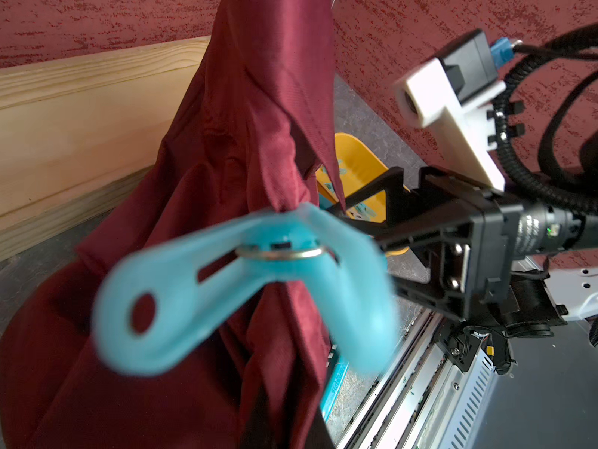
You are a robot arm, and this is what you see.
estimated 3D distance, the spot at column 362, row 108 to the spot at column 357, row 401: 0.654 m
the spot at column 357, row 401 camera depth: 0.368 m
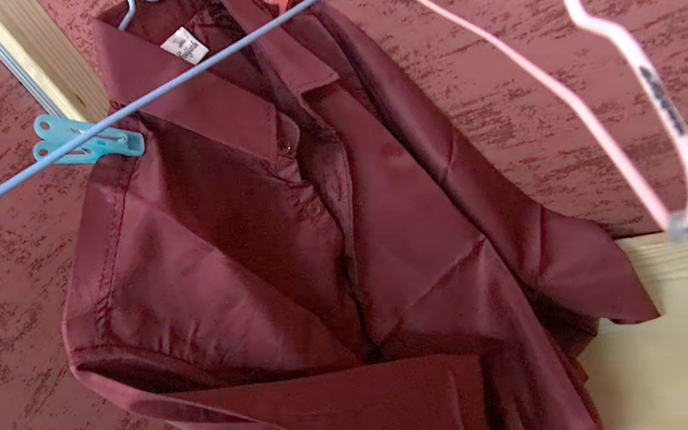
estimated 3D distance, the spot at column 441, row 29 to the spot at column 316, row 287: 0.255 m
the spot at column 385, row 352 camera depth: 0.453 m
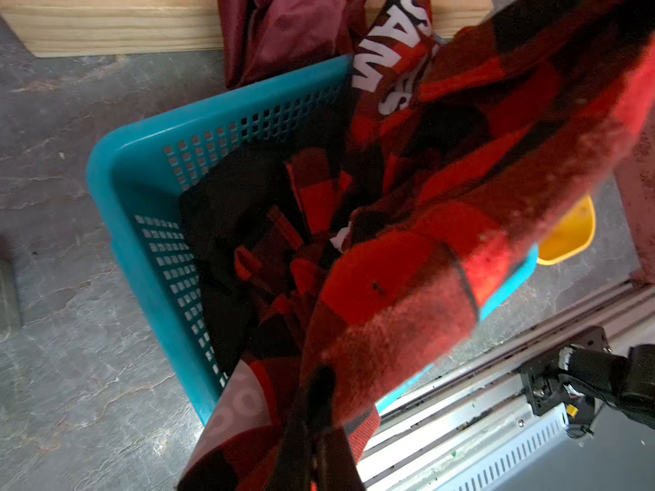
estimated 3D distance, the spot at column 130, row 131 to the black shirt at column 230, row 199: 0.076 m
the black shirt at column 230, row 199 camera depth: 0.203 m
